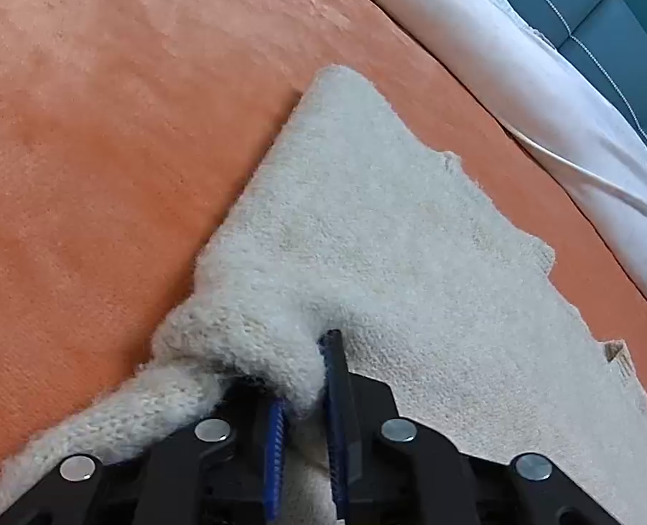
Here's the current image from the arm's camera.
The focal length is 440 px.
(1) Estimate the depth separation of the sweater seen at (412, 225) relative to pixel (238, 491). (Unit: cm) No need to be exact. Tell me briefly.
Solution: Around 10 centimeters deeper.
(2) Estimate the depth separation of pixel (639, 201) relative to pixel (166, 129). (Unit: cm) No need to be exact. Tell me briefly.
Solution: Around 70 centimeters deeper.
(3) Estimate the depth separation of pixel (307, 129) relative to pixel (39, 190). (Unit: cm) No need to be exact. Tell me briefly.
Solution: Around 7 centimeters deeper.
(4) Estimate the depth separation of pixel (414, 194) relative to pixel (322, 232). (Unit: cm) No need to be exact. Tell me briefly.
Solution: Around 5 centimeters deeper.
